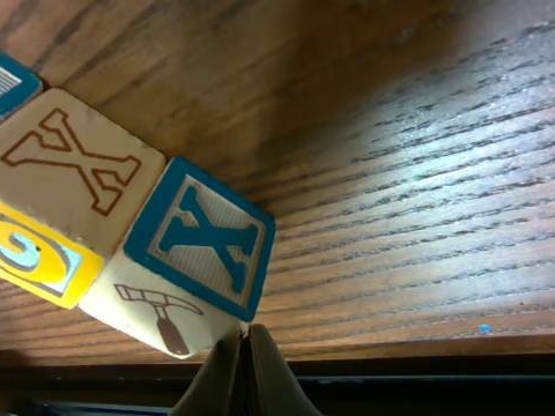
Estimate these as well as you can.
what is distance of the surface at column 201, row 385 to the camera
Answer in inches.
Approximately 2.4 in.
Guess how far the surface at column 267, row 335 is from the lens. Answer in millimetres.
About 84 mm.
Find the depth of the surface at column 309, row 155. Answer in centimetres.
Looks like 7.9 cm.
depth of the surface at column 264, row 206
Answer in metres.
Roughly 0.092 m from the viewpoint.
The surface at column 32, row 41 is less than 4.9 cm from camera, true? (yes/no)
no
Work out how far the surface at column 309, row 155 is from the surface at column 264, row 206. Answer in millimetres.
19 mm or so.
